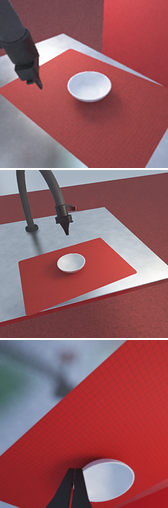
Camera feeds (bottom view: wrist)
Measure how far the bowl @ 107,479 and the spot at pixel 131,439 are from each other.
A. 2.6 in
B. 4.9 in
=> B.
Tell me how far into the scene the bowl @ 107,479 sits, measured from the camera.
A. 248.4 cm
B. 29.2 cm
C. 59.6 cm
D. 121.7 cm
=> B.
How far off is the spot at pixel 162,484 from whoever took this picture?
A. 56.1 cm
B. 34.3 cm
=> B.
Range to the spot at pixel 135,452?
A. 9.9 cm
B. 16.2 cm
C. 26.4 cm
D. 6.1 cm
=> C.
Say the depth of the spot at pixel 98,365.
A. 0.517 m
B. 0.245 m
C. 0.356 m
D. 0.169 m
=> D.
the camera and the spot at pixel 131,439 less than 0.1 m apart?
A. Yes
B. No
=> B.
